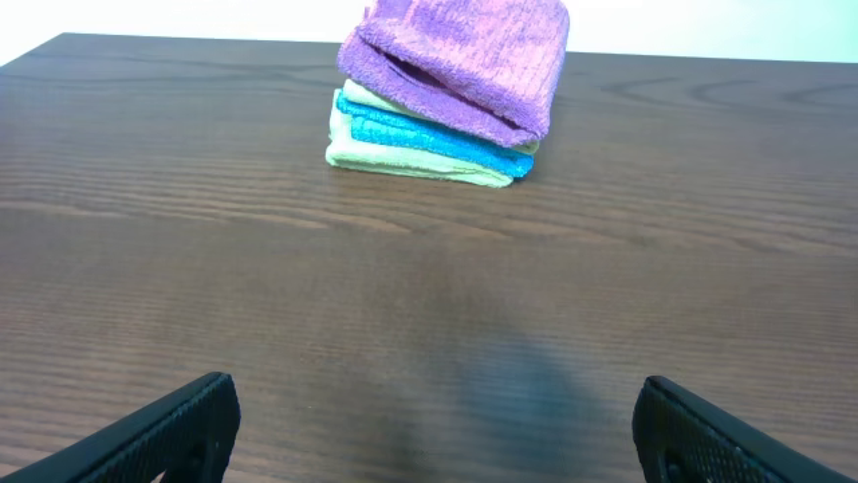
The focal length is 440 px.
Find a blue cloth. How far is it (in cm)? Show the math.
Pixel: (385, 128)
Endpoints: (352, 117), (526, 173)
Apparent size = sqrt((526 - 352)^2 + (173 - 117)^2) = 183 px
Actual size: about 14.3 cm
Depth = focal length * actual size / apparent size = 440 * 14.3 / 183 = 34.4 cm
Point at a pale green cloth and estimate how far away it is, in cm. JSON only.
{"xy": [355, 154], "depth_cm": 34.7}
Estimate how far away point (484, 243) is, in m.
0.315
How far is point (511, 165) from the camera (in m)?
0.344
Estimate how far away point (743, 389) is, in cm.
23.8
